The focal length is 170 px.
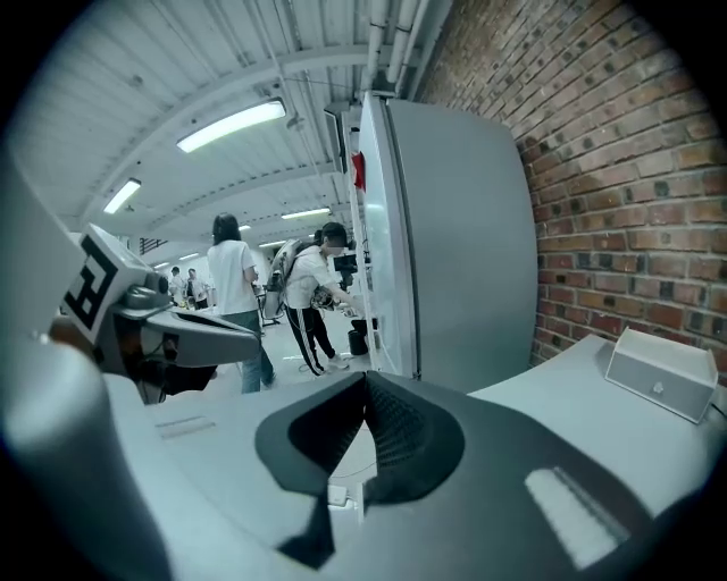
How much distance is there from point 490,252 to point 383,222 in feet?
1.033

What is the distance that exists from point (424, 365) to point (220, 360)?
18.17 inches

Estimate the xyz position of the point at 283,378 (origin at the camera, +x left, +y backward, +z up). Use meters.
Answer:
(0.831, -1.494, -0.905)

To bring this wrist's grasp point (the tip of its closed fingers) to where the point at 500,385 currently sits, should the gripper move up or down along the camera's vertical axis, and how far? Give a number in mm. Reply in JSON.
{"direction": "down", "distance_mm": 146}

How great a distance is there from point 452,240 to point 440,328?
0.236 m

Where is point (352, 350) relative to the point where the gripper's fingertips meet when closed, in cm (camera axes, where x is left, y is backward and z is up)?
(15.7, -178.9, -66.3)

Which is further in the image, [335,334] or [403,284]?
[335,334]

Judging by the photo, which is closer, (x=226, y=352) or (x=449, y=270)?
(x=226, y=352)

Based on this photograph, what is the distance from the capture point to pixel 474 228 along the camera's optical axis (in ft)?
1.347

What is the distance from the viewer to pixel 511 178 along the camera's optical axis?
402 millimetres

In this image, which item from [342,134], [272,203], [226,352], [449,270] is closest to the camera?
[226,352]

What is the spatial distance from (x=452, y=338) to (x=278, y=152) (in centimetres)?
316.0

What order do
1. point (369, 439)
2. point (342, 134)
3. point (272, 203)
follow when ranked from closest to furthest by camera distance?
point (369, 439)
point (342, 134)
point (272, 203)

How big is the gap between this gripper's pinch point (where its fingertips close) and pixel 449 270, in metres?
0.392

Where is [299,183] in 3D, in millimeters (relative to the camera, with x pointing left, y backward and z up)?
(1341, -2970, 2075)

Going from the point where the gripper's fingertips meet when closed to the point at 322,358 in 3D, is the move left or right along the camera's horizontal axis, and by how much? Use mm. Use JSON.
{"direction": "left", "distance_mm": 502}

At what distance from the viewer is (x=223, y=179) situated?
2206 millimetres

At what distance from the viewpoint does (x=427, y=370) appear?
1.457ft

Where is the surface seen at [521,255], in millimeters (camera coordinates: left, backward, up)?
(-495, -434, 102)

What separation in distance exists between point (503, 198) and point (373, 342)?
2.898 feet

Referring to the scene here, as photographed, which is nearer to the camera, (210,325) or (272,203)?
(210,325)

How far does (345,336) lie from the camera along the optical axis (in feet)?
7.990

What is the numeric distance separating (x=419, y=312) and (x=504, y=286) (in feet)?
0.960

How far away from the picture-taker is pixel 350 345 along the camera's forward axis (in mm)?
1925

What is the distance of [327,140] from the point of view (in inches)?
79.58

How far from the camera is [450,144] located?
376 millimetres

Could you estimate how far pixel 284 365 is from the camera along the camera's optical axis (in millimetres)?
1718
